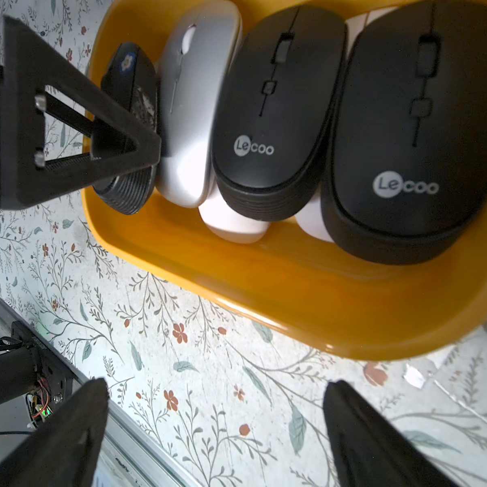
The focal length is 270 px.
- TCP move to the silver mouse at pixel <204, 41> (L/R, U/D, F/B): Left: 0.4 in; up: 4.4 in; forward: 4.6 in
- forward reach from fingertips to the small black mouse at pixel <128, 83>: 4.3 in
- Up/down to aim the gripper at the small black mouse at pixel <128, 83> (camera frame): Up
